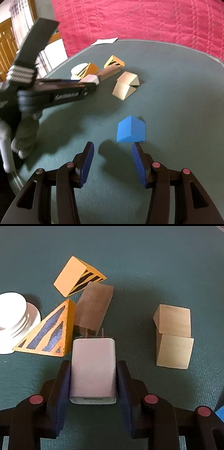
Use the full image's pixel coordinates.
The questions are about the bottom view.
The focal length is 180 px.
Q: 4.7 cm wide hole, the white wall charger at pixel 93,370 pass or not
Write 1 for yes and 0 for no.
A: 1
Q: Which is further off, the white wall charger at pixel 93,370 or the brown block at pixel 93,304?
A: the brown block
